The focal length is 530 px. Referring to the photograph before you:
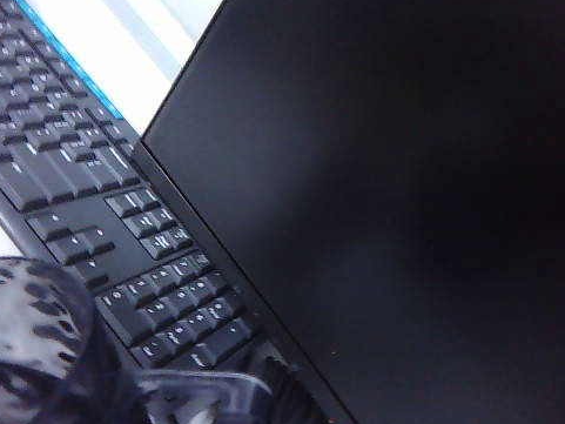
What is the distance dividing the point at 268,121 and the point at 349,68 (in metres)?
0.052

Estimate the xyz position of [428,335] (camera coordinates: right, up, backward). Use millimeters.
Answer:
(67, -57, -240)

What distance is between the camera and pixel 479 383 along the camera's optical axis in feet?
0.752

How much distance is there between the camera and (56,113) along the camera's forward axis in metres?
0.404

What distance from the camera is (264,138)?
272 millimetres

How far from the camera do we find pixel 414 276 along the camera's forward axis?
238 millimetres

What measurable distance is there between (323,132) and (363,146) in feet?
0.072

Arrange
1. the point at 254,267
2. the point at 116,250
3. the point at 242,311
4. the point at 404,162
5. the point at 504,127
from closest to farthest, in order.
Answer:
the point at 504,127 → the point at 404,162 → the point at 254,267 → the point at 116,250 → the point at 242,311

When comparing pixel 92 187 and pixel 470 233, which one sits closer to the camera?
pixel 470 233

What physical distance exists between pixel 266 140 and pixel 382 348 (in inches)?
4.66

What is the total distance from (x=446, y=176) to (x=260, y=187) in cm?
10.0

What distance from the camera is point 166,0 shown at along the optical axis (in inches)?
17.02

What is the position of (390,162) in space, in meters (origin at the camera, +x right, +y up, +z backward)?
(0.048, 0.022, -0.234)

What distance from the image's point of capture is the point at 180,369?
314mm

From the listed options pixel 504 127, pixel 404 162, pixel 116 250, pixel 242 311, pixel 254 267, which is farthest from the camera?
pixel 242 311

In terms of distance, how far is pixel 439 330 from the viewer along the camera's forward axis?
0.773ft

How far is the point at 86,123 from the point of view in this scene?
41.5cm

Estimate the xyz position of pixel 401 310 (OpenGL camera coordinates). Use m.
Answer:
(0.055, -0.046, -0.245)

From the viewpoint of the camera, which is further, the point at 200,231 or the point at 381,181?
the point at 200,231

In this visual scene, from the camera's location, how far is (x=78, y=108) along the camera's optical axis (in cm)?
42.3

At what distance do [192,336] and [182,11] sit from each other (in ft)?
0.820

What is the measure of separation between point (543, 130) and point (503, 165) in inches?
0.75

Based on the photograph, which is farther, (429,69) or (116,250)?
(116,250)
